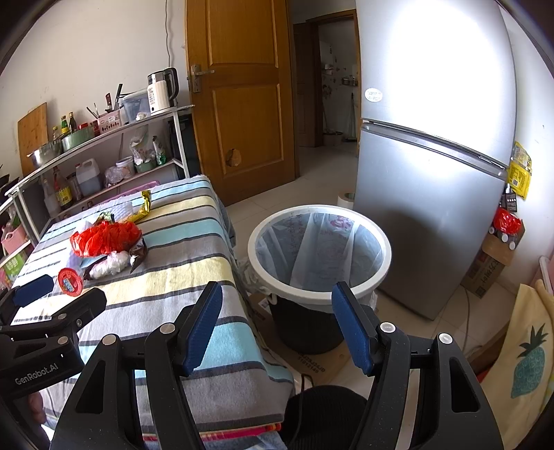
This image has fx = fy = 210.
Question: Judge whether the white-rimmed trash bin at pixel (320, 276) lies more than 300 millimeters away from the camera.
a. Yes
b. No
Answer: a. Yes

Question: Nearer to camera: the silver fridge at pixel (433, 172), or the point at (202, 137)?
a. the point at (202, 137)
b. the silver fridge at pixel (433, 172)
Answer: b. the silver fridge at pixel (433, 172)

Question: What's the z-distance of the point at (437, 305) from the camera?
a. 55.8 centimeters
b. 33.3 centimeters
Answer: a. 55.8 centimeters

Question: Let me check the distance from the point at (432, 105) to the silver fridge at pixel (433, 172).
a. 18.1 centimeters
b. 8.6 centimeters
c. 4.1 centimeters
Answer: a. 18.1 centimeters

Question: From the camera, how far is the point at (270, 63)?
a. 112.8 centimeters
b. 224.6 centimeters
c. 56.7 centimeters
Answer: a. 112.8 centimeters

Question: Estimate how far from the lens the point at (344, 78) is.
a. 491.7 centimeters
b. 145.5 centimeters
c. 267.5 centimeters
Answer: c. 267.5 centimeters

